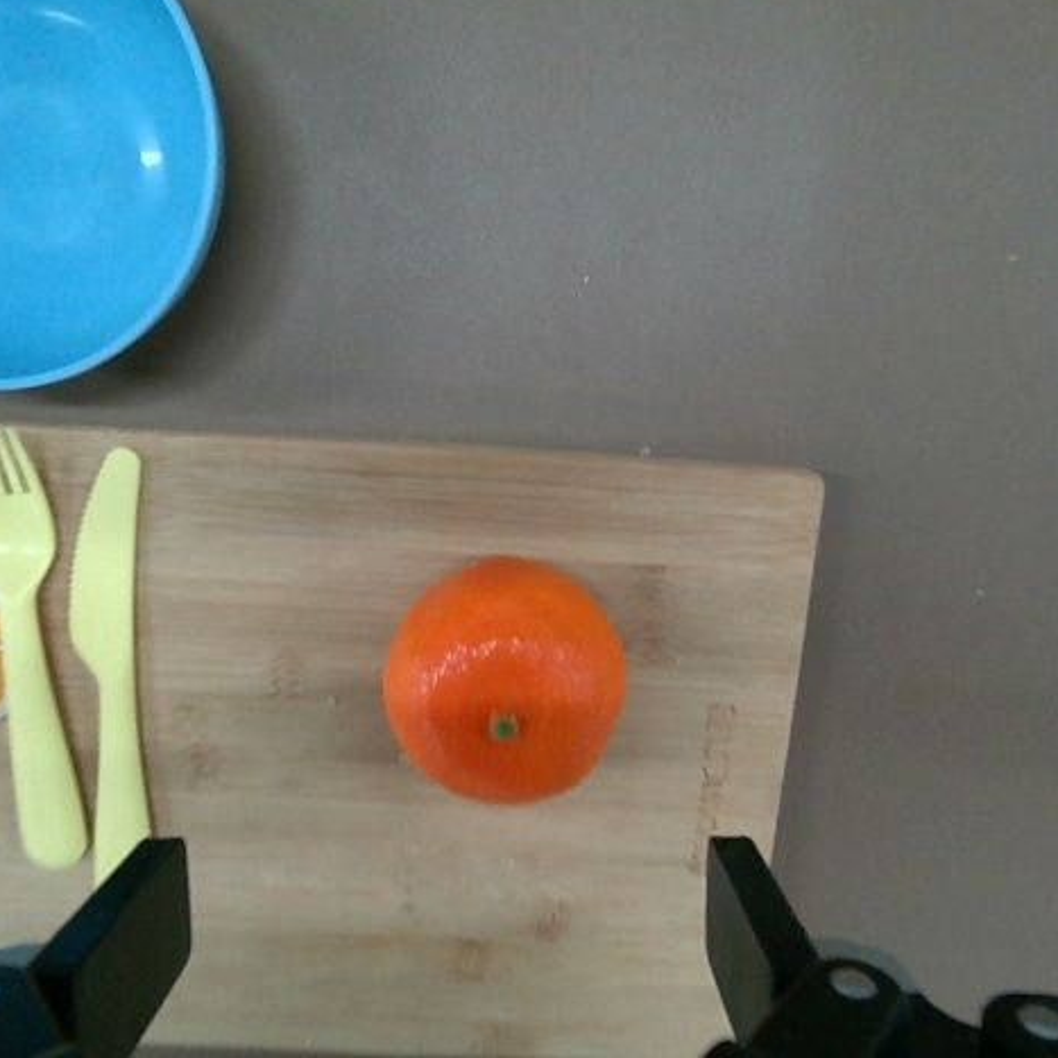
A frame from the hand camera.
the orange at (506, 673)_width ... 71 mm.
